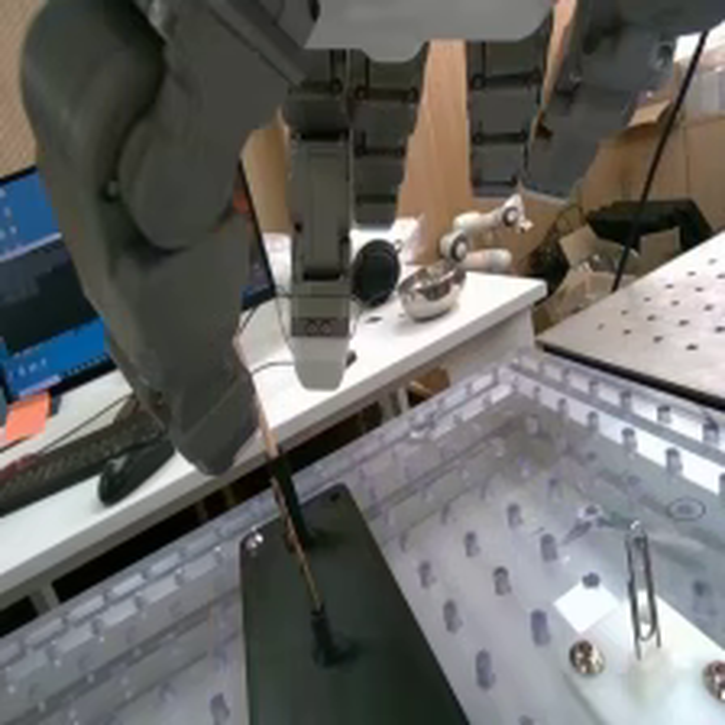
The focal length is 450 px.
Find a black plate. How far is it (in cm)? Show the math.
Position in the image: (347, 623)
Opposite edges: (248, 683), (403, 603)
Size in pixels = sqrt((403 - 248)^2 + (683 - 603)^2) = 174 px
Physical size ≈ 6.7 cm
Distance = focal length * physical size / size in pixels = 450 * 6.7 / 174 = 17.3 cm
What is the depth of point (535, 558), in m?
0.192
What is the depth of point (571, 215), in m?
2.934
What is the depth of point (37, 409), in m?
0.841
